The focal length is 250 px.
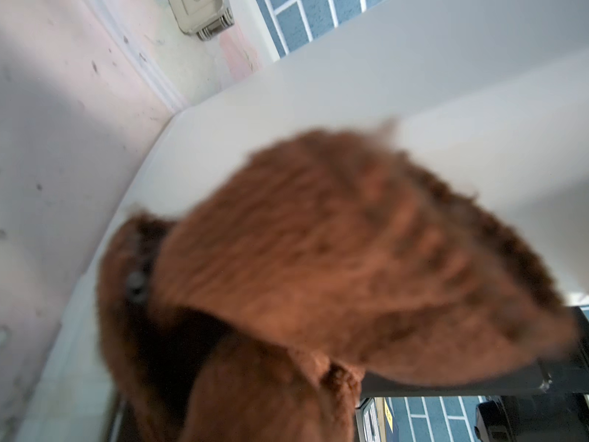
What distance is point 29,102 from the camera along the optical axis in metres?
0.072

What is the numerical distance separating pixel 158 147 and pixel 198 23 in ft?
0.313

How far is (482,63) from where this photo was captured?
74 millimetres

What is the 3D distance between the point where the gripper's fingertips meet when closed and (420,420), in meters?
0.050

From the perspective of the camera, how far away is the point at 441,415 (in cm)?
7.1

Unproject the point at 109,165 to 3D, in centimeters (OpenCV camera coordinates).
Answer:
(-7.1, -2.0, 9.1)

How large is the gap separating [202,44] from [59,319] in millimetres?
180

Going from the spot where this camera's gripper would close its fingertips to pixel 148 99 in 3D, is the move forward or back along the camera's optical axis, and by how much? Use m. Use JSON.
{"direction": "forward", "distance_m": 0.025}

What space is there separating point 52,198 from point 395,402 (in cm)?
81.9

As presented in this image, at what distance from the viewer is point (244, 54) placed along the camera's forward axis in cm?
24.7

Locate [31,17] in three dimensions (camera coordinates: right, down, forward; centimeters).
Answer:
(-8.7, -6.3, 7.9)

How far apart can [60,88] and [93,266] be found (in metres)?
0.059

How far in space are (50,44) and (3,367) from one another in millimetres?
96

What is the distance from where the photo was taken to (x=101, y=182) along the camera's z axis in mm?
87

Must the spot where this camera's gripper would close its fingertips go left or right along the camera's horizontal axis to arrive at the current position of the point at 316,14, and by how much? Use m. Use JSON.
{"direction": "right", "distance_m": 0.037}

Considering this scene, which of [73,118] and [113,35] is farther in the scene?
[113,35]

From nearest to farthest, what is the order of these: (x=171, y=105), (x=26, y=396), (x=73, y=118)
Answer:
(x=26, y=396) < (x=73, y=118) < (x=171, y=105)

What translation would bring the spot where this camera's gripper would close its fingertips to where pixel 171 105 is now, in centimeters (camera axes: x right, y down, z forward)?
(-5.9, -11.4, 4.0)

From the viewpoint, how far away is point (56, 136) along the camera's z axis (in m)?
0.077

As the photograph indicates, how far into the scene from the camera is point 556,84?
64 millimetres

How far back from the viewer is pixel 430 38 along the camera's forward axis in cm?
8.9

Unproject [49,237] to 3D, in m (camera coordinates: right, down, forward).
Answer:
(-0.074, 0.004, 0.068)

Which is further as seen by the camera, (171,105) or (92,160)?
(171,105)

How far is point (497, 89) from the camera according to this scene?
0.068 m

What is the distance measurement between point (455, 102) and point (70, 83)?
0.408ft

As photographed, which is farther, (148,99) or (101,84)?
(148,99)

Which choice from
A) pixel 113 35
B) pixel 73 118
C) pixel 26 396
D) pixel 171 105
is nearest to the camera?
pixel 26 396
